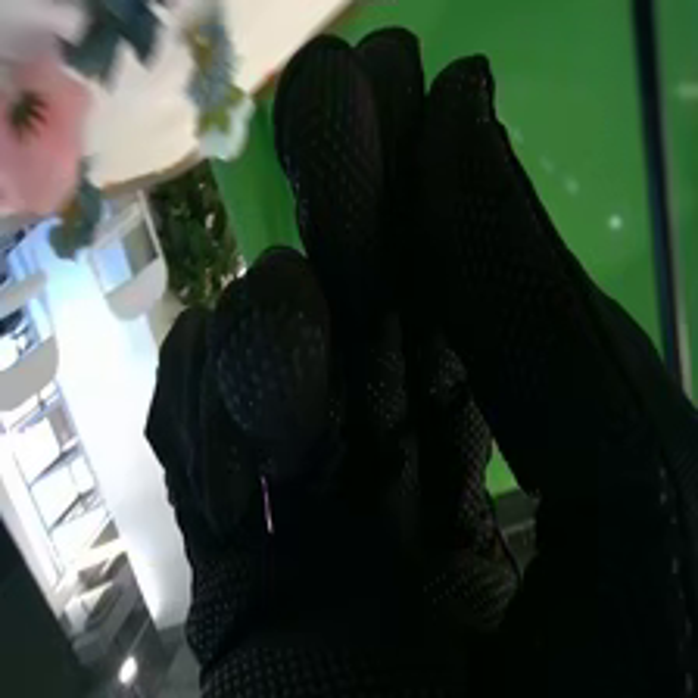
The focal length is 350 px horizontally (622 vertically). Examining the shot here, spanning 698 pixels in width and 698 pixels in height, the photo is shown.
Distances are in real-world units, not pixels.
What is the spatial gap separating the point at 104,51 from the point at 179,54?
0.08 m

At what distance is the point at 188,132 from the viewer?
1.152ft

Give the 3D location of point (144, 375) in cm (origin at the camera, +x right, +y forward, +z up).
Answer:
(-160.8, 271.4, -12.7)

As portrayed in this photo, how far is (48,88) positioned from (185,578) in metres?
3.40

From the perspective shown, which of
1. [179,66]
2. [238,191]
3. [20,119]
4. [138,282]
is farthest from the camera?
[138,282]

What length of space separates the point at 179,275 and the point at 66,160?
9.504 ft

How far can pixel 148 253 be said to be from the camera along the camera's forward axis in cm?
246.8

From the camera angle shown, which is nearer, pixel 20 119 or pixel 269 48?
pixel 20 119

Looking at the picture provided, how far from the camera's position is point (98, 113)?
0.23 metres

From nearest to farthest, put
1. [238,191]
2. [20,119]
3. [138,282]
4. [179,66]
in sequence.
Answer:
[20,119], [179,66], [238,191], [138,282]

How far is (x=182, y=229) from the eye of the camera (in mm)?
2688

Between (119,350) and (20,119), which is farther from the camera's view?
(119,350)

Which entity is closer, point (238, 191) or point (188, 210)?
point (238, 191)

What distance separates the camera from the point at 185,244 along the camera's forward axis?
8.898 feet

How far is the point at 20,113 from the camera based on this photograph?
16.0cm

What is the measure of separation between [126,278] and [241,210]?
1.62 meters

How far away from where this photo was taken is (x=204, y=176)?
2621 millimetres

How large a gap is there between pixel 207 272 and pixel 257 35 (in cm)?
270.5

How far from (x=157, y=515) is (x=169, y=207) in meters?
1.46

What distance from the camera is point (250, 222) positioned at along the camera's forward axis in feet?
4.56

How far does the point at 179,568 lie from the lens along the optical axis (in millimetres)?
3040

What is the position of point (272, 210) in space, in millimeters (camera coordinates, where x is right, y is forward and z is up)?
(-317, 1403, 305)

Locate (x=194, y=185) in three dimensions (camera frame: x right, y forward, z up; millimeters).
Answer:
(-1182, 2631, 680)
